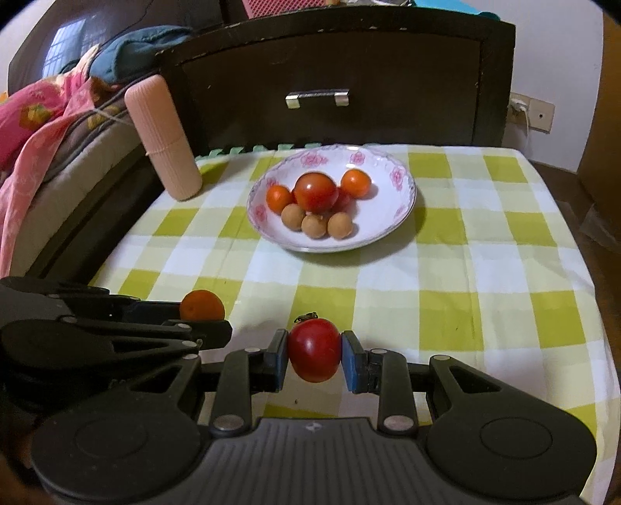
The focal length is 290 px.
To reach the red tomato at (315, 192), which way would the yellow-green checked cloth at (484, 279) need to slide across the image, right or left?
A: right B: left
B
For grasp planning: is the width of the red tomato at (315, 192) more than 30 mm?
A: Yes B: No
A
From the camera's view, does the pink ribbed cylinder sit to the right or to the left of the yellow-green checked cloth at (484, 279)?
A: left B: right
A
In image coordinates, must the red tomato at (315, 192) move up or down to reach the pink ribbed cylinder?
A: down B: up
B
